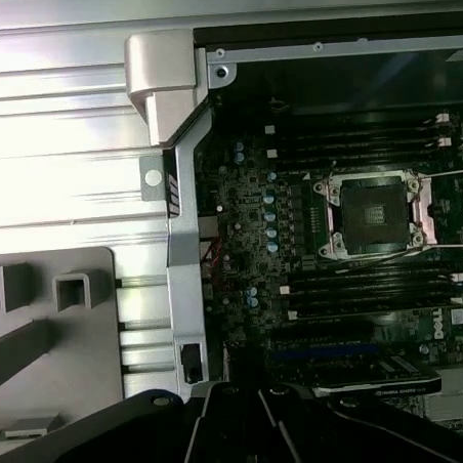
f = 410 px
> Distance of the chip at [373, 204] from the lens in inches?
13.9 inches.
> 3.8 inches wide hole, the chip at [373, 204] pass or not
Yes.
